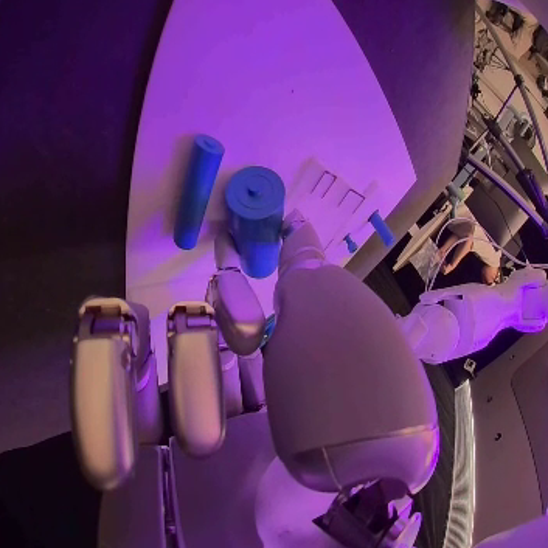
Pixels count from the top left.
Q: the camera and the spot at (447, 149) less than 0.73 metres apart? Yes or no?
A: yes
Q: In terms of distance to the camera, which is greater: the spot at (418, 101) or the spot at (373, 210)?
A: Probably the spot at (373, 210).
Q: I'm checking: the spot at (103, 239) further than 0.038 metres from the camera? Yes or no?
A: yes
